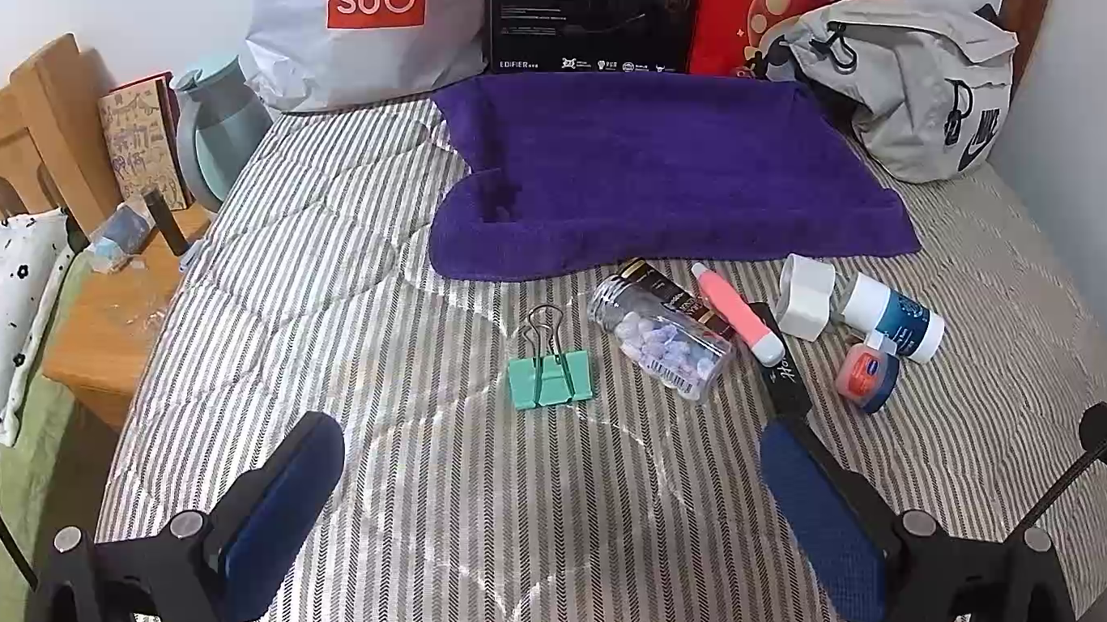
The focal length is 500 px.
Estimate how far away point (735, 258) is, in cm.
32.4
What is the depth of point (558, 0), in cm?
43.3
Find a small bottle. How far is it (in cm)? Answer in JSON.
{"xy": [869, 372], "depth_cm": 24.4}
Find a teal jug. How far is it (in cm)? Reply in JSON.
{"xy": [226, 123], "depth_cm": 43.1}
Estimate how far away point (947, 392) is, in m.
0.255
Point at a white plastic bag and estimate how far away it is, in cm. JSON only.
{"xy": [369, 2], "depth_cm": 35.3}
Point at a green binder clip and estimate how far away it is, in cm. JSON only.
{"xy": [554, 376], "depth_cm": 25.1}
